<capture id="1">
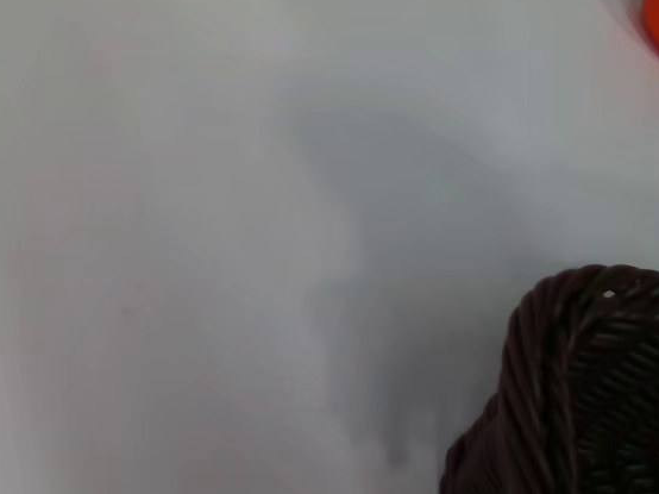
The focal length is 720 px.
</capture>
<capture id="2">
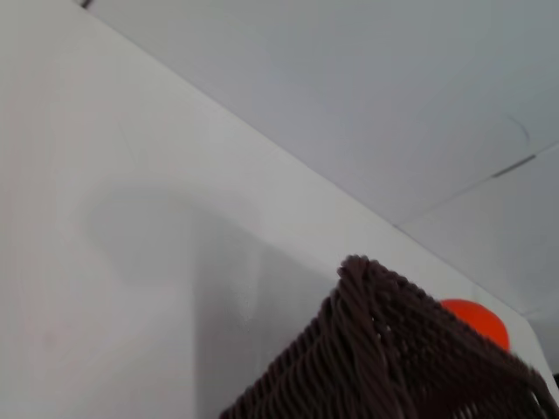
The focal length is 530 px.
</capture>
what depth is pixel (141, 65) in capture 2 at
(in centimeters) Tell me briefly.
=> Approximately 39.6 cm.
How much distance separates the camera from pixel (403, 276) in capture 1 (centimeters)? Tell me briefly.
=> 31.2 cm, roughly.
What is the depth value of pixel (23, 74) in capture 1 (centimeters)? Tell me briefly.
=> Roughly 31.3 cm.
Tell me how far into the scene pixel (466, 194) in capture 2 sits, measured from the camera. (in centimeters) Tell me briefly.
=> 57.3 cm from the camera.
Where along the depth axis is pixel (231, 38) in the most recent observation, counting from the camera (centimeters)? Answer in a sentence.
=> The depth is 40.0 cm.
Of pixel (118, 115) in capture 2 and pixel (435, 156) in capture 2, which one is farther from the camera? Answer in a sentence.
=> The more distant is pixel (435, 156) in capture 2.
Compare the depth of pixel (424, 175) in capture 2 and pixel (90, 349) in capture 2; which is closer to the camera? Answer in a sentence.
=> The closer one is pixel (90, 349) in capture 2.
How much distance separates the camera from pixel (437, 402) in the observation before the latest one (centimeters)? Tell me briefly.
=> Approximately 28.8 cm.
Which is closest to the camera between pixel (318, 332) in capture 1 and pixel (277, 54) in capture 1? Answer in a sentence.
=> The nearer one is pixel (318, 332) in capture 1.
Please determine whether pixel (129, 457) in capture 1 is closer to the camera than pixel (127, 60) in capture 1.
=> Yep.
